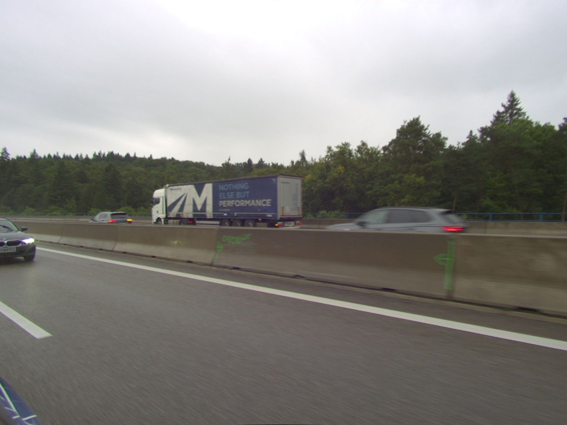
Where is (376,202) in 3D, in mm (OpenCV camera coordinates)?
(11563, -1226, 43873)

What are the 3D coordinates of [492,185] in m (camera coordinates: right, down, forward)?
(25.19, -3.16, 42.81)

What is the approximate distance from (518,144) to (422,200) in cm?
1126

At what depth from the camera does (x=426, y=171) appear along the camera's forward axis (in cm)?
3607

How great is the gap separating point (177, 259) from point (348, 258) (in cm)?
567

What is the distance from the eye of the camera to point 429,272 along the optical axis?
5834 millimetres

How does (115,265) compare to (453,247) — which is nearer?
(453,247)

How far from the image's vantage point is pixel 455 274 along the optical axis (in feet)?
18.2

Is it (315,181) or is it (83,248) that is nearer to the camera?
(83,248)

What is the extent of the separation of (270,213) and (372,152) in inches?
961

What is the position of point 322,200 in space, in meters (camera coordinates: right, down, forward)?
(2.64, -0.81, 23.91)

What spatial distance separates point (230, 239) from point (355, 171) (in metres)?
35.0

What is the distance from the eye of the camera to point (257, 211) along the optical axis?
24.8 m

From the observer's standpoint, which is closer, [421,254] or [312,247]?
[421,254]

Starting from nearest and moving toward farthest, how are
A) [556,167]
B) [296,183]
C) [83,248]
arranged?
[83,248]
[296,183]
[556,167]

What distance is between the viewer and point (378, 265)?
6.42 m

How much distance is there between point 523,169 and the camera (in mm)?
36597

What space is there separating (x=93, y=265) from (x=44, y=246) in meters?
9.47

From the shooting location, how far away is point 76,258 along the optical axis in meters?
12.7

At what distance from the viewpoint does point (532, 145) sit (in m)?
36.0

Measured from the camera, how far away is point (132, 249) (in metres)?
12.5

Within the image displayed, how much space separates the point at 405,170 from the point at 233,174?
3395cm

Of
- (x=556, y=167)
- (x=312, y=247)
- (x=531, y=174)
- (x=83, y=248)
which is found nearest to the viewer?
(x=312, y=247)
